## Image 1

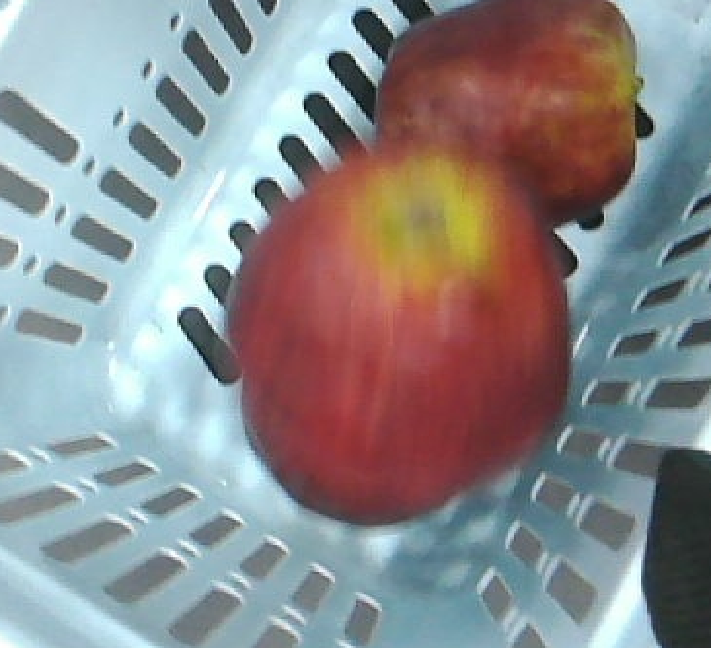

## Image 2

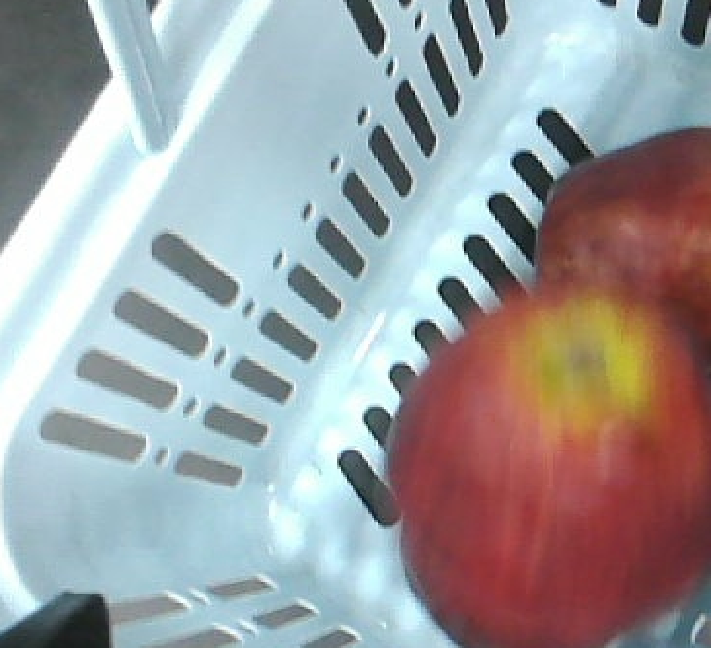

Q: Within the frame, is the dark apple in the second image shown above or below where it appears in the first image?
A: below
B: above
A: A: below
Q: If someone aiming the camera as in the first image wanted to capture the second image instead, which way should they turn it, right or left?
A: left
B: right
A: A: left
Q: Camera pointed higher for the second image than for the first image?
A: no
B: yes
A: B: yes
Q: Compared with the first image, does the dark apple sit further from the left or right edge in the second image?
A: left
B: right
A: A: left
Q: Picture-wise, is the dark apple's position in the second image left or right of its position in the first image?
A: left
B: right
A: B: right
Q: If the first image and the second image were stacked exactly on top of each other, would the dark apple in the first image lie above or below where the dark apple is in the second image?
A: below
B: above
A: B: above
